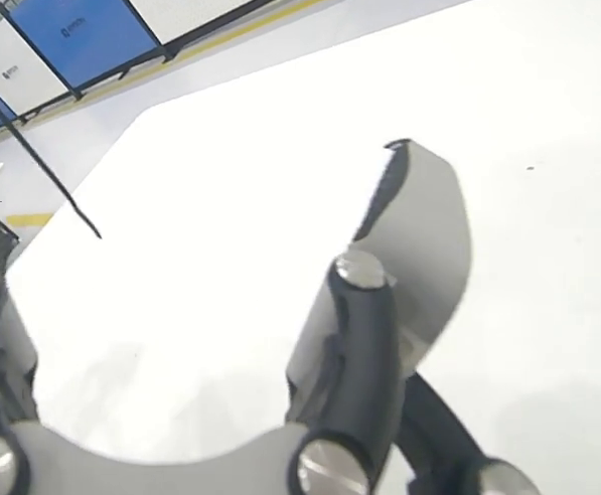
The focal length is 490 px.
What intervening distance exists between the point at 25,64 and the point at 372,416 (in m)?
4.241

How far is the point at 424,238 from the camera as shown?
0.100 meters

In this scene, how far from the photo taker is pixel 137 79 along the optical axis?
2945mm

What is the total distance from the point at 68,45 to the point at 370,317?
12.379 ft

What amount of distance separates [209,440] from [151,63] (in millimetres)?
3256

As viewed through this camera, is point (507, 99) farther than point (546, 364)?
Yes

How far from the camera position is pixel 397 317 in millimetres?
88

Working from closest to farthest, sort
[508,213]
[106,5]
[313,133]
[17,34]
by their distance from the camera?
[508,213] < [313,133] < [106,5] < [17,34]

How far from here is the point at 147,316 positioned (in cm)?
35.8

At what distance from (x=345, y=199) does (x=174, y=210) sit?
180 mm

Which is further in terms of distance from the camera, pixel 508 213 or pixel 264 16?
pixel 264 16

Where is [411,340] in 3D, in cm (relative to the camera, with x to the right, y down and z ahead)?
(1.8, 1.5, 9.4)

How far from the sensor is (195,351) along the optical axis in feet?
1.034

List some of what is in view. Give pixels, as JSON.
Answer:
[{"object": "zip tie", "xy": [16, 138]}]

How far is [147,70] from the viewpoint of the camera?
2974mm

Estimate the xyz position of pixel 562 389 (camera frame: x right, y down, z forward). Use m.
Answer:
(0.096, 0.051, 0.223)

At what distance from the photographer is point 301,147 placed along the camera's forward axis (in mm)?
411

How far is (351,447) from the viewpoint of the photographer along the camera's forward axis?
2.87 inches
